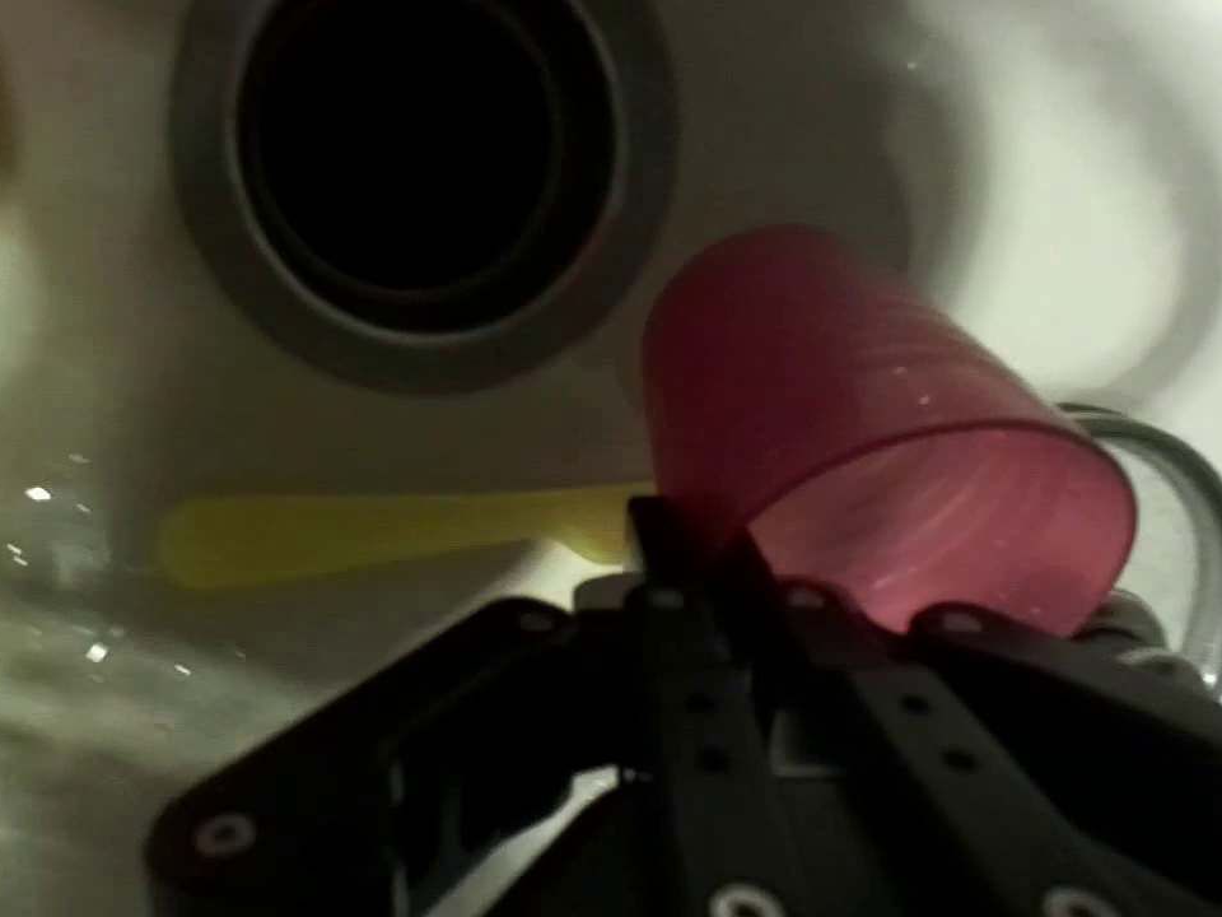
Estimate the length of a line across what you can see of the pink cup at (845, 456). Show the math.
Real size ≈ 9.5 cm
Edge pixels: (654, 311), (1075, 630)
Size in the image = sqrt((1075 - 654)^2 + (630 - 311)^2) = 528 px
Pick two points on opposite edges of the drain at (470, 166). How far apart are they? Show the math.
Real size ≈ 8.4 cm
Edge pixels: (242, 166), (612, 166)
Size in the image = 612 - 242 = 370 px
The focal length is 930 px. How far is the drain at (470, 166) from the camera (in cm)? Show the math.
Depth = focal length * real size / size in the image = 930 * 8.4 / 370 = 21.1 cm
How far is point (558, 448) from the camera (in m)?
0.234
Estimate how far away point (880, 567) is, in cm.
18.3
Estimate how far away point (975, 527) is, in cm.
17.5
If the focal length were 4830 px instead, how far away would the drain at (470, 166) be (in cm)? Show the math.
Depth = focal length * real size / size in the image = 4830 * 8.4 / 370 = 109.7 cm
